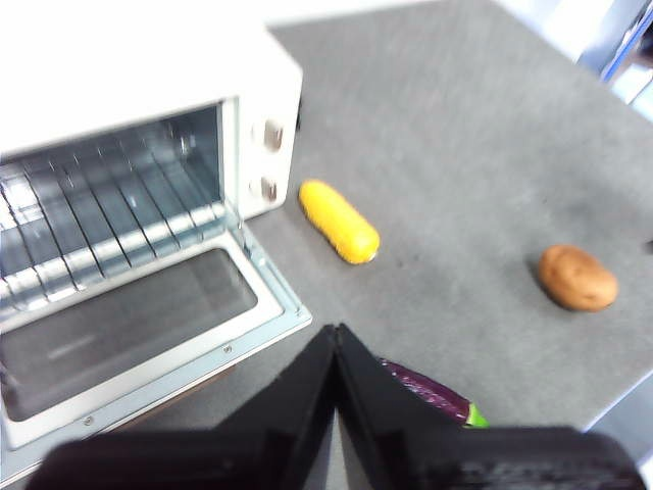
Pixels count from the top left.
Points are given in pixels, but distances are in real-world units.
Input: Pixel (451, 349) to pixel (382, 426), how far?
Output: Roughly 46.1 centimetres.
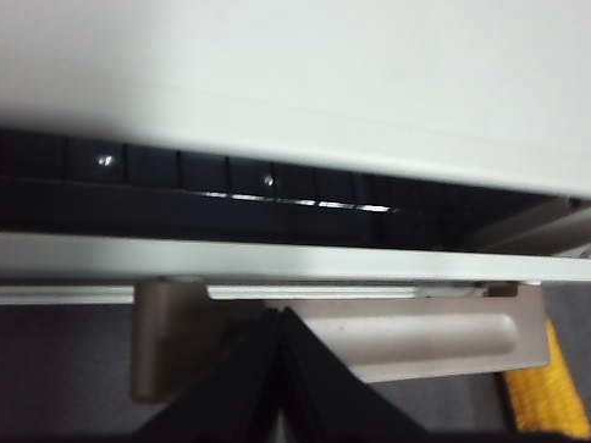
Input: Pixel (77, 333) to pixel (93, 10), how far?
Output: Roughly 21.4 centimetres.
